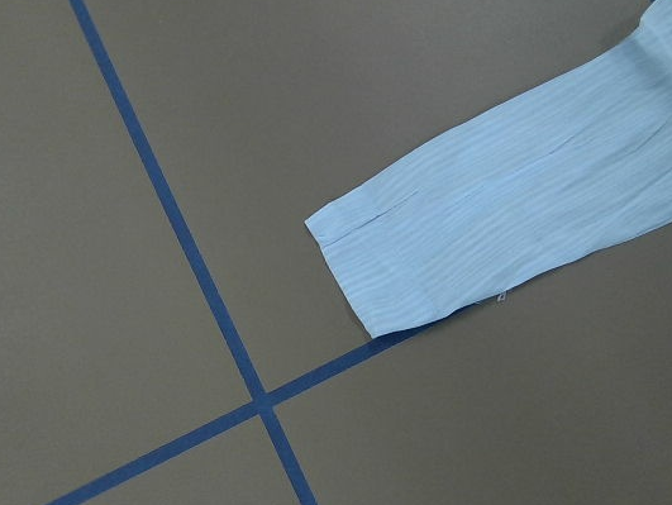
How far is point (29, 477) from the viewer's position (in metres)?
0.39

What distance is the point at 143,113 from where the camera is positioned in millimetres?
446

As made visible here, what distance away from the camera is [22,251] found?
1.398 feet

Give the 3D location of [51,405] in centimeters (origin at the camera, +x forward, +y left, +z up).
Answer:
(40.3, 19.7, -10.6)

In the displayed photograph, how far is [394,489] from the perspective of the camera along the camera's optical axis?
38.9cm

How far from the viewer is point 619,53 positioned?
0.45m

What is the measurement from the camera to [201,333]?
0.41m

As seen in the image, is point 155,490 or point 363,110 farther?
point 363,110

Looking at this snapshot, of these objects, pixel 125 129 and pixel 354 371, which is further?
pixel 125 129

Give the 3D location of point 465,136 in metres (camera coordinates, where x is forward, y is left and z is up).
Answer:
(0.436, -0.095, 0.085)

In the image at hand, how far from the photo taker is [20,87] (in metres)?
0.45

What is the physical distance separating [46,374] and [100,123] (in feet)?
0.61

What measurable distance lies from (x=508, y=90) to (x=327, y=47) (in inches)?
5.51

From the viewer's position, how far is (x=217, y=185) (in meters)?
0.43

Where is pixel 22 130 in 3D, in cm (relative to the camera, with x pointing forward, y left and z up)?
(44.5, 23.7, 9.2)

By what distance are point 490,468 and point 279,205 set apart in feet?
0.77

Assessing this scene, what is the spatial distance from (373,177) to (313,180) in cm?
4.4

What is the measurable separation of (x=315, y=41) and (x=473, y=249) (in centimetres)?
19.9

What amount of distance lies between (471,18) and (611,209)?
17.8 centimetres

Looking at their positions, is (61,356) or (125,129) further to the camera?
(125,129)

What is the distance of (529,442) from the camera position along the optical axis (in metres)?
0.39
